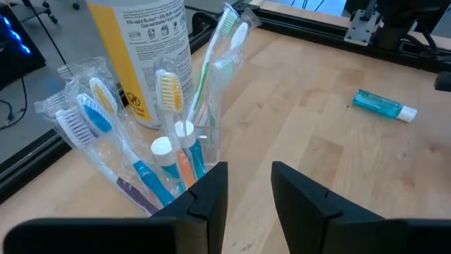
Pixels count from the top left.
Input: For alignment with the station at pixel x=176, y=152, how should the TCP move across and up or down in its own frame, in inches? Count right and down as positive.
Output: (-1.9, 0.8)
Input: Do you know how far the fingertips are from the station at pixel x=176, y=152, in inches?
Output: 3.1
